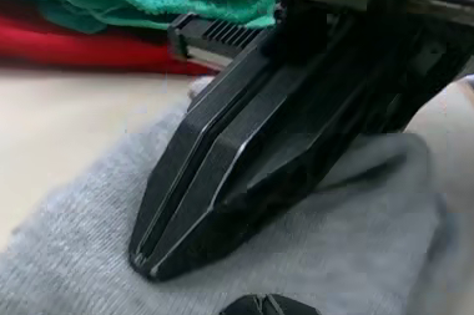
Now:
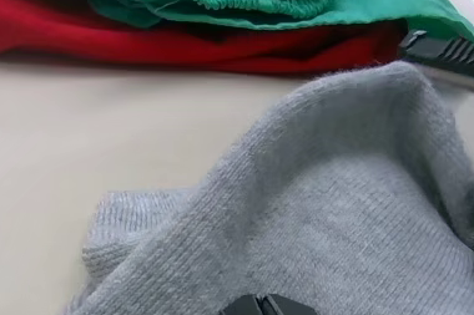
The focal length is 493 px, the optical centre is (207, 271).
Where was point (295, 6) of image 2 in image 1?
[229, 12]
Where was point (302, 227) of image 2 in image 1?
hidden
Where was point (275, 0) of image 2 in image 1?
[211, 6]
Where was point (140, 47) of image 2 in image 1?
[85, 50]
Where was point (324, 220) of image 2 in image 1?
hidden
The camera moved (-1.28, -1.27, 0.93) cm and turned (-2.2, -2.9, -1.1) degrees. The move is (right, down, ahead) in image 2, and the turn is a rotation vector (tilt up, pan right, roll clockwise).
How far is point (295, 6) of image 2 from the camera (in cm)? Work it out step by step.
Same point in image 1: (229, 12)
Lens distortion: small
Without the rotation = (229, 12) rotated by (2.2, 2.9, 1.1) degrees = (260, -13)
Parallax in x = 260 - 295 = -35 px
Pixels from centre = 260 - 207 = 53 px
Depth = (focal length · move right - pixels from centre · move ahead) / parallax = (493 · (-1.28) - 53 · 0.93) / (-35) = (-631.04 - 49.29) / (-35) = -680.33 / (-35) = 19.4 cm
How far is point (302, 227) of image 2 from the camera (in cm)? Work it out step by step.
Same point in image 1: hidden, so can't triangulate
Estimated depth ≈ 11.3 cm
